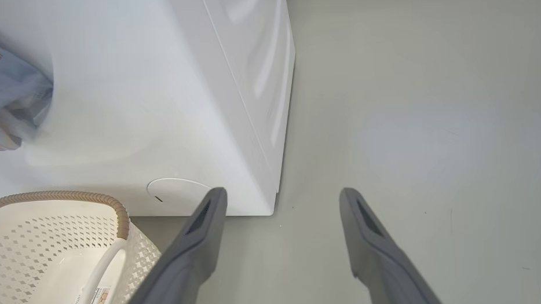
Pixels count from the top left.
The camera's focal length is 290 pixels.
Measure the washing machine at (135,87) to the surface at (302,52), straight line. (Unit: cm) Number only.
49.6
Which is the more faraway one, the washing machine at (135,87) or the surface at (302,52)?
surface at (302,52)
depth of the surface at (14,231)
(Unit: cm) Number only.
42.1
